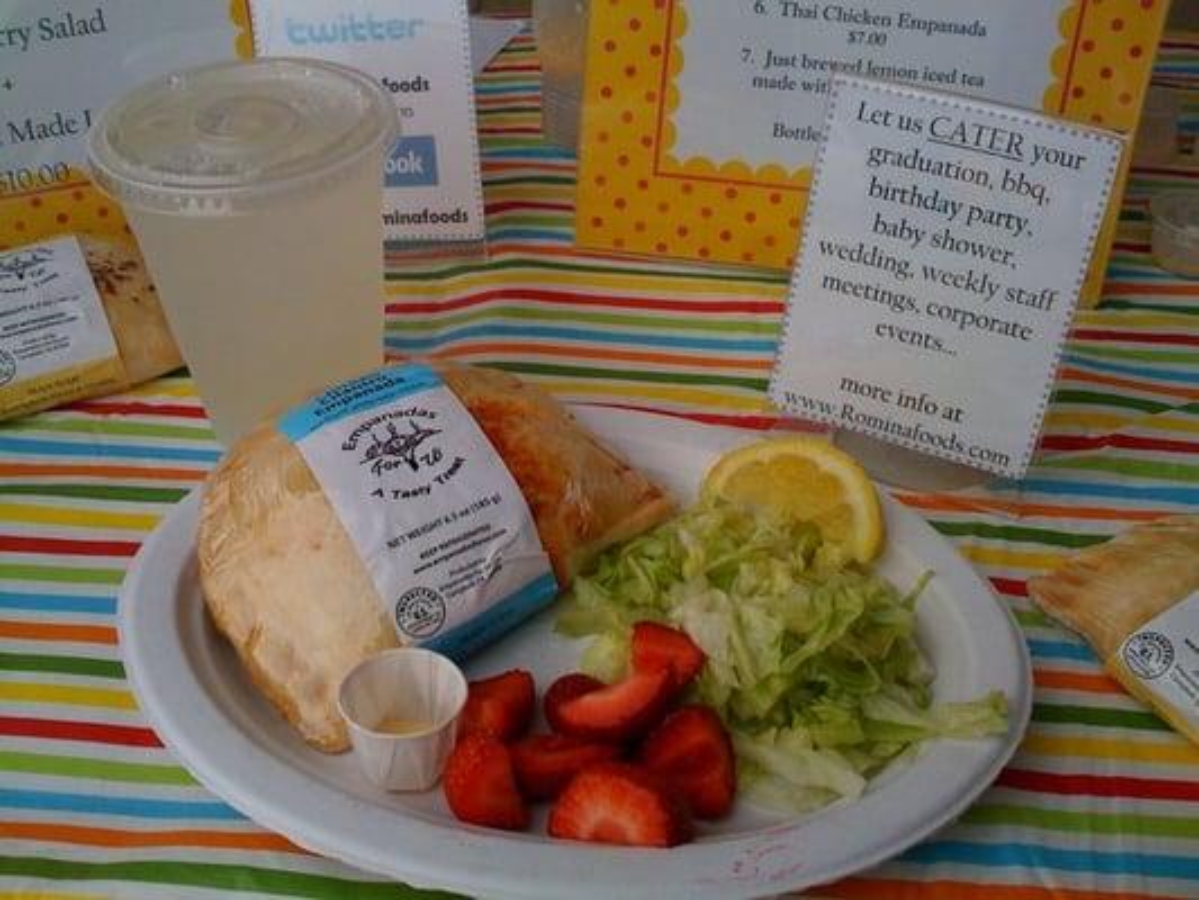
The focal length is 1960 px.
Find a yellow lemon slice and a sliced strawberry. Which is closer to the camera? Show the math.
Yellow lemon slice: pixel (804, 489), depth ≈ 61.1 cm
Sliced strawberry: pixel (619, 808), depth ≈ 51.9 cm
Comparison: 51.9 < 61.1
Answer: sliced strawberry
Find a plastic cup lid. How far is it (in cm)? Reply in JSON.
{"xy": [239, 133], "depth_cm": 62.4}
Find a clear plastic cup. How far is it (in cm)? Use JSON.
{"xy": [259, 221], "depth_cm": 61.9}
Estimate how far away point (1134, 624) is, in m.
0.59
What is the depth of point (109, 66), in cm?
72.3
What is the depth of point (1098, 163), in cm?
59.7
